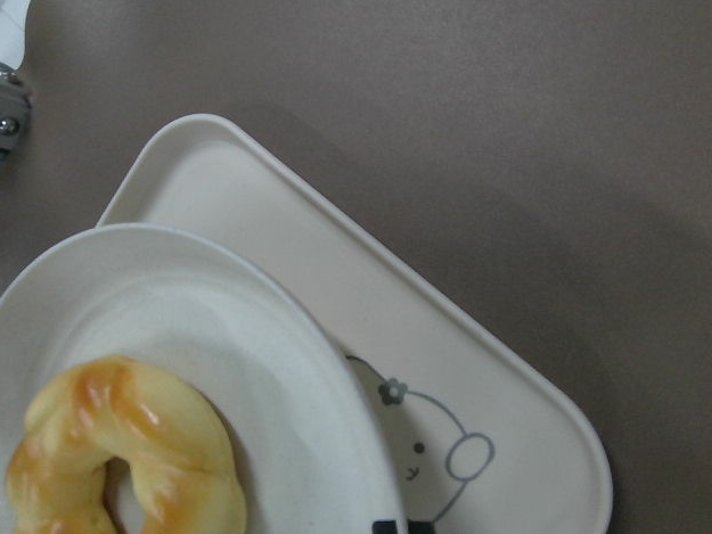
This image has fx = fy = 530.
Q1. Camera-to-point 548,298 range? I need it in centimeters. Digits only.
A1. 17.4

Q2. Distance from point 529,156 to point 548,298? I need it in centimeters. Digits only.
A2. 4.9

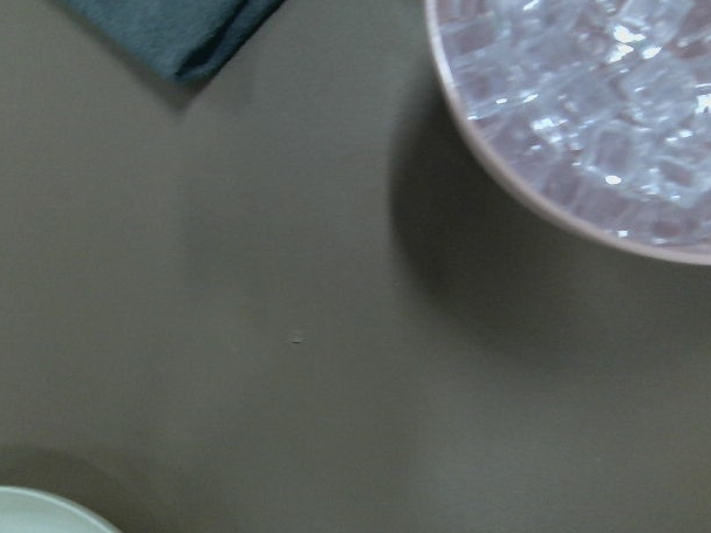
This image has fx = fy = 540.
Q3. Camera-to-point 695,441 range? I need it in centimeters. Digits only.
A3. 28.0

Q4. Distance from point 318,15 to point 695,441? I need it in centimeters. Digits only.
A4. 30.5

